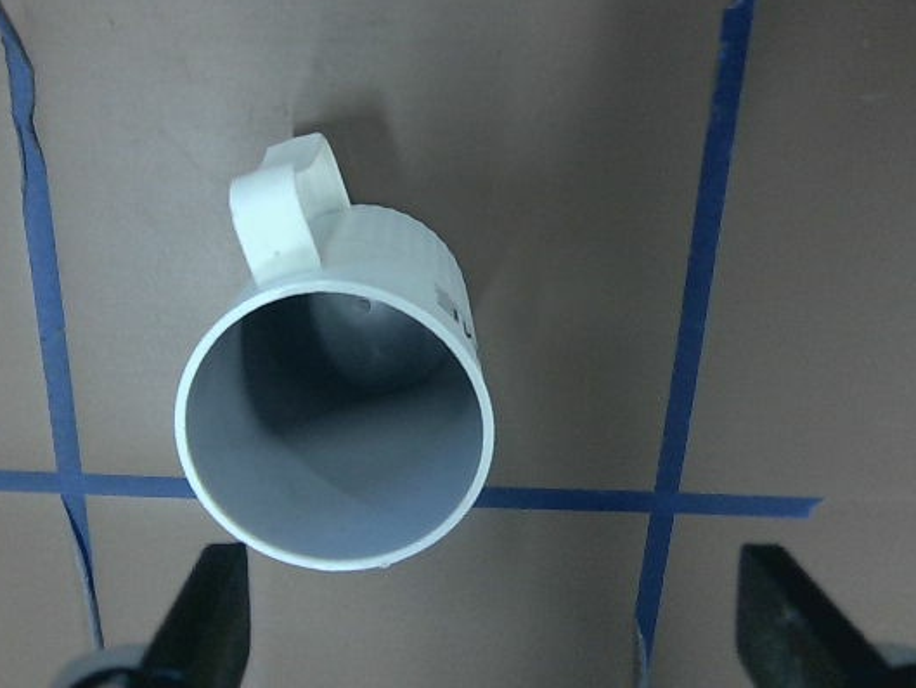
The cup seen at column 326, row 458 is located 9 centimeters from the end effector's fingertips.
